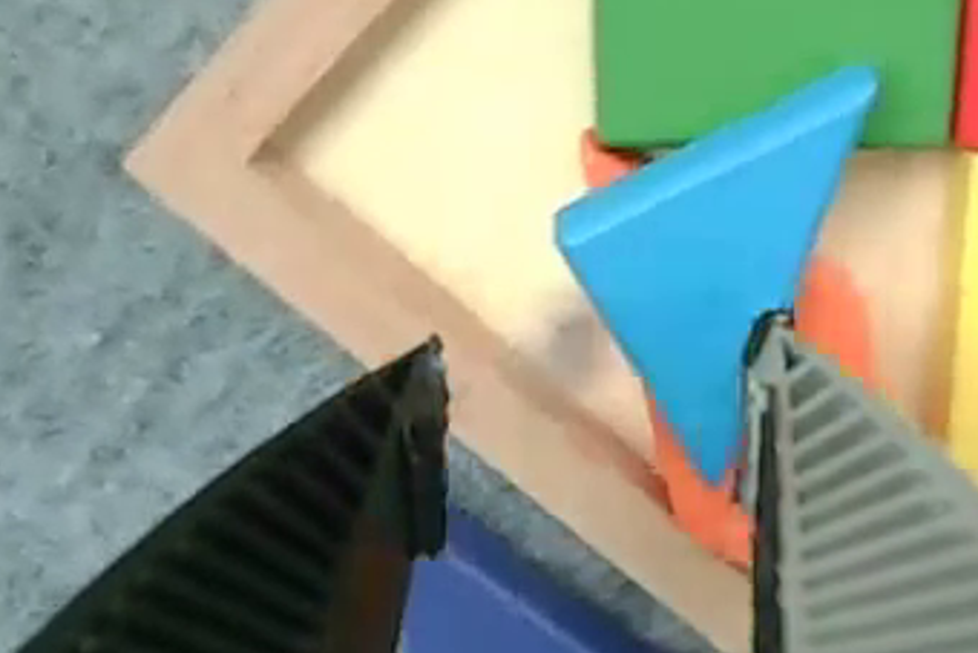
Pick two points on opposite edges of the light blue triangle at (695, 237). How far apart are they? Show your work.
Real size: about 2.2 cm
Edge pixels: (589, 196), (801, 278)
Size in the image = sqrt((801 - 589)^2 + (278 - 196)^2) = 227 px
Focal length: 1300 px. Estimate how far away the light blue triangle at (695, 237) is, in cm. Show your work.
Distance from the camera = focal length * real size / size in the image = 1300 * 2.2 / 227 = 12.6 cm
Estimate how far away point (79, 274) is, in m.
0.153
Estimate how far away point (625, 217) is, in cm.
12.2
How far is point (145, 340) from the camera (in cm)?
15.6
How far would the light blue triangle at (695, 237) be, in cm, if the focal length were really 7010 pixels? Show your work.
Distance from the camera = focal length * real size / size in the image = 7010 * 2.2 / 227 = 67.9 cm
